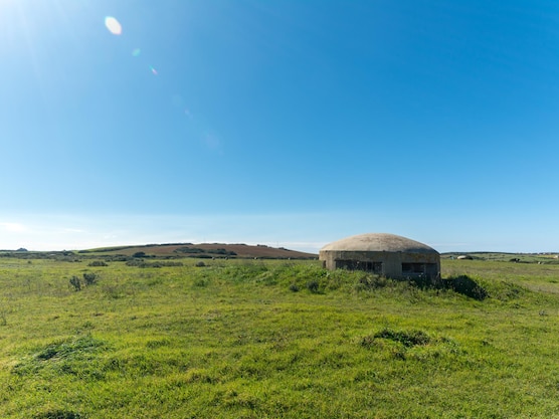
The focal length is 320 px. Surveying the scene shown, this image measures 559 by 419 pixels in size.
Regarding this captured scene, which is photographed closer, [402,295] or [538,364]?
[538,364]

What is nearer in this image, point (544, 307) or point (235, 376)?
point (235, 376)

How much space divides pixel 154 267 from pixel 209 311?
1046 inches

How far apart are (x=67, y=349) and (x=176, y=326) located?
11.8 feet

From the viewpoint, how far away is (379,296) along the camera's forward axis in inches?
693

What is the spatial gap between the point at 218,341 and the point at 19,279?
24.8m

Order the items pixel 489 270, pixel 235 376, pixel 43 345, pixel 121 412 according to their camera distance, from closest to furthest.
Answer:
pixel 121 412 < pixel 235 376 < pixel 43 345 < pixel 489 270

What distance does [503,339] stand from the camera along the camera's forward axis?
10807 mm

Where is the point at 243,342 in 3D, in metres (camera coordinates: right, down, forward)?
(-1.14, 4.22, 9.96)

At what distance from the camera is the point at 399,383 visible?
7462mm

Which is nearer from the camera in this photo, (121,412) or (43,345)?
(121,412)

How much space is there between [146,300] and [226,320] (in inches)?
281

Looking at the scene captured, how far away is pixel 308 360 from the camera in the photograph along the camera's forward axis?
28.0 ft

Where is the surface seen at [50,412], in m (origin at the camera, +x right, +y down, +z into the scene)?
(-4.42, 3.94, 5.92)

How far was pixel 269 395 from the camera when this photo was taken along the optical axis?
6.76 meters

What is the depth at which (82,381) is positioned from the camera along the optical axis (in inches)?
284

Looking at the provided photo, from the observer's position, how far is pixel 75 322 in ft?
41.2

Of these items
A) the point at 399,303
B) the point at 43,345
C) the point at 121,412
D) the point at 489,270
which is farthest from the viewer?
the point at 489,270

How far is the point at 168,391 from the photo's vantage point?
22.5 ft

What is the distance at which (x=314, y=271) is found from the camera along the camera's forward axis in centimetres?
2189

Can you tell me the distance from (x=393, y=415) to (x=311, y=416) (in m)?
1.58

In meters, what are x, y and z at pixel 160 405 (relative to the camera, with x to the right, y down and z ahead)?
(-2.44, 4.01, 6.34)

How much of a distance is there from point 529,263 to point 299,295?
57377 millimetres
